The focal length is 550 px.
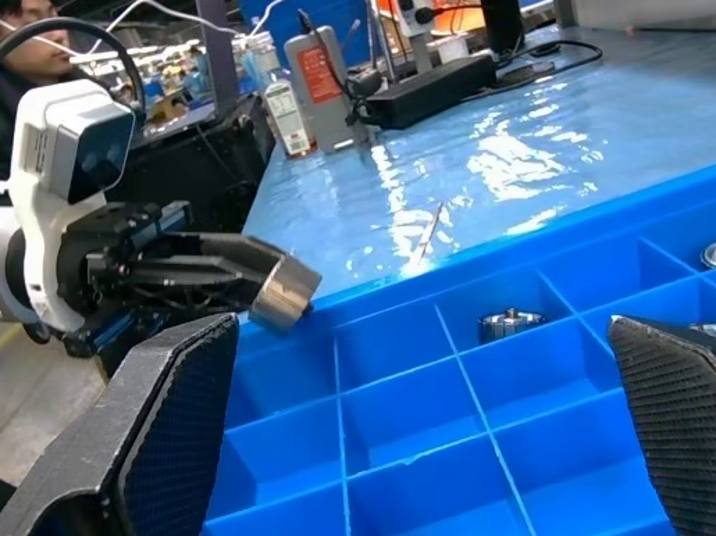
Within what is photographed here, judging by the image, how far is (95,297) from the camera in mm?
251

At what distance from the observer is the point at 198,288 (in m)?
0.235

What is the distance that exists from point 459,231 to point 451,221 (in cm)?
2.4

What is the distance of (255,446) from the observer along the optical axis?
0.241 meters

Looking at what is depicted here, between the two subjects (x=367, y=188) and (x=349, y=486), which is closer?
(x=349, y=486)

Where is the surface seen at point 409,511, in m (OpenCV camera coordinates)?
(0.019, 0.091, 0.201)

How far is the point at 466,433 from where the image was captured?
0.232 m

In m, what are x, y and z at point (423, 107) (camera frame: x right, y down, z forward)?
(0.103, -0.251, 0.867)

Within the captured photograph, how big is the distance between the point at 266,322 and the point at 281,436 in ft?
0.169

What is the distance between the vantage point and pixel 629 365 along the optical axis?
0.322 feet

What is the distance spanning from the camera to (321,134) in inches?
34.78

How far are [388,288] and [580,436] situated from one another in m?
0.113

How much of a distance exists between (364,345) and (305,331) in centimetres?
3.1

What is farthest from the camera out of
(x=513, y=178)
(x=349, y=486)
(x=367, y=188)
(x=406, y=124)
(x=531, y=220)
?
(x=406, y=124)

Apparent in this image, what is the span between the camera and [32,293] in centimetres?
24.4

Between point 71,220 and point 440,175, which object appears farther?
point 440,175

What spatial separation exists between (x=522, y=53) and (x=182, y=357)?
108.8 centimetres

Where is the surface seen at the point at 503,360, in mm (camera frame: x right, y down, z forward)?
(63, 40, 233)

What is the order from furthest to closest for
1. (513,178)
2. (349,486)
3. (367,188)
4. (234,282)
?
1. (367,188)
2. (513,178)
3. (234,282)
4. (349,486)

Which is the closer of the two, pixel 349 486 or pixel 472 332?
pixel 349 486

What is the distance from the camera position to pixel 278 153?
1.015 metres

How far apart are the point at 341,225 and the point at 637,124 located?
1.026 feet

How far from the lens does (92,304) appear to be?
25.2 centimetres
